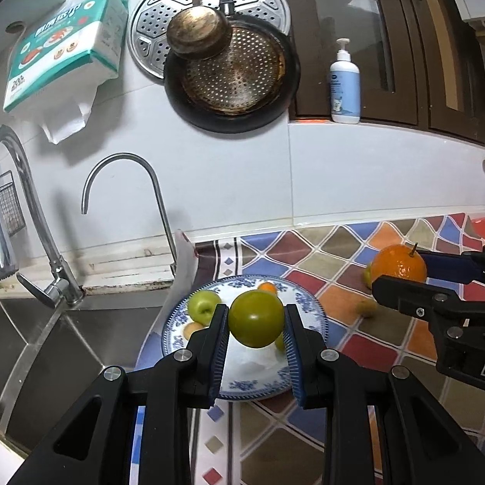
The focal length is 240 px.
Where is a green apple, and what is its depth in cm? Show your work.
Location: (201, 304)
Edges: (194, 321), (210, 290)
Apparent size = √((210 - 194)² + (321 - 290)²) = 35 px
True size ≈ 4.7 cm
Depth = focal length · true size / apparent size = 240 · 4.7 / 35 = 32.2 cm
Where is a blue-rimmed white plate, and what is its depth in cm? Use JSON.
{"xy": [255, 374], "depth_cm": 24.2}
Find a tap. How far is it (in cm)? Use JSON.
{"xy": [70, 288], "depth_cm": 38.9}
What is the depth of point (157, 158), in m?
0.390
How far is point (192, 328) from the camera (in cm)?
28.8
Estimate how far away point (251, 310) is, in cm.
11.0
